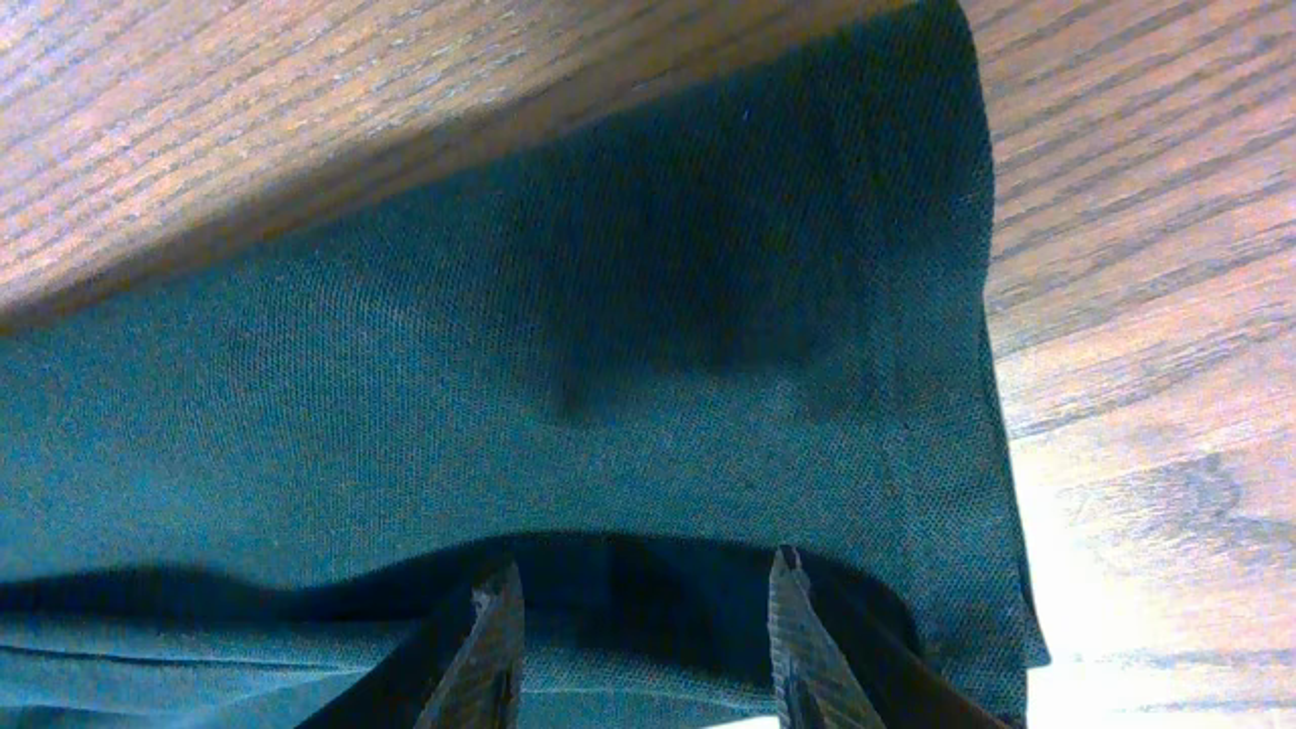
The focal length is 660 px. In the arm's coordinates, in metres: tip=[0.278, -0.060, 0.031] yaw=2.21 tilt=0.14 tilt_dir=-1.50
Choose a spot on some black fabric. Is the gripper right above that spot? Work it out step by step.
Black fabric: pixel (636, 337)
Where the gripper would land: (665, 468)
Gap right in the image ≈ -0.006 m
Gap up in the image ≈ 0.028 m
Image right, in the arm's axes = (cos(yaw), sin(yaw)) = (cos(2.21), sin(2.21)) = (-0.597, 0.803)
Image up, in the arm's axes = (-sin(yaw), cos(yaw)) = (-0.803, -0.597)
Move = gap right × image right + gap up × image up = -0.006 × (-0.597, 0.803) + 0.028 × (-0.803, -0.597) = (-0.019, -0.022) m
New position = tip + move = (0.278, -0.060) + (-0.019, -0.022) = (0.259, -0.082) m
Distance to move = √((-0.019)² + (-0.022)²) = 0.029 m
Lined up (within 0.02 m)? 0.029 ≥ 0.02, so no
